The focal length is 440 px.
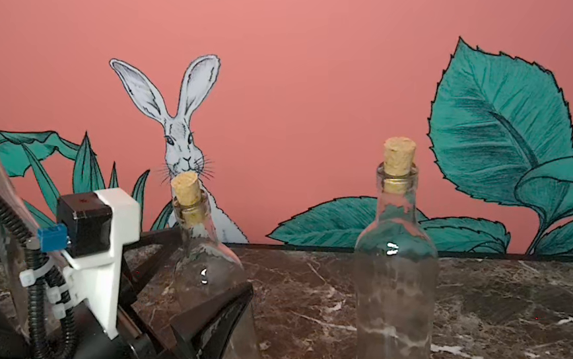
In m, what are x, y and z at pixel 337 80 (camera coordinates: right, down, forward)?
(0.059, -0.117, 0.593)

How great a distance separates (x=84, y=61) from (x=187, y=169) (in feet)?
0.70

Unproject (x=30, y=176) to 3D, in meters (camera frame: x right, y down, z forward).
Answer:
(-0.466, -0.005, 0.740)

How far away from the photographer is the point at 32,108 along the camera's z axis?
2.206 feet

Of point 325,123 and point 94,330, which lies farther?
point 325,123

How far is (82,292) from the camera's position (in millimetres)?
278

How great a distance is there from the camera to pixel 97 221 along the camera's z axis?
261 mm

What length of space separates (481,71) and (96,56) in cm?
50.5

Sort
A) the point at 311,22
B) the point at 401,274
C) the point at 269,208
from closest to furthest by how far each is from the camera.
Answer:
the point at 401,274, the point at 311,22, the point at 269,208

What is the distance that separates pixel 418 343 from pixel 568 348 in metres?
0.21

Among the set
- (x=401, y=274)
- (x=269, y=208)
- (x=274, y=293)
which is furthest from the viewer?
(x=269, y=208)

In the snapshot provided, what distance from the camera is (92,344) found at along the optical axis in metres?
0.28

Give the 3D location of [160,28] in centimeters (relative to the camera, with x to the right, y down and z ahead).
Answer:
(-17.4, -18.9, 58.6)

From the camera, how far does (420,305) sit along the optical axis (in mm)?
393

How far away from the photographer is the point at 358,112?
0.61m

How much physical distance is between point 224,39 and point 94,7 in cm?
18.6

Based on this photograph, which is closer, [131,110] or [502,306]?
[502,306]

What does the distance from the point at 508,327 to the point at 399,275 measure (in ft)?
0.82

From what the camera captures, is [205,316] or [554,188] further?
[554,188]

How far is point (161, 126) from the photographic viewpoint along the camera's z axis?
0.66 m

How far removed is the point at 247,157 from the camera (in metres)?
0.66

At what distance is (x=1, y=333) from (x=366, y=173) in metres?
0.51

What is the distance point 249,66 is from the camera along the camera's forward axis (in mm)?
597
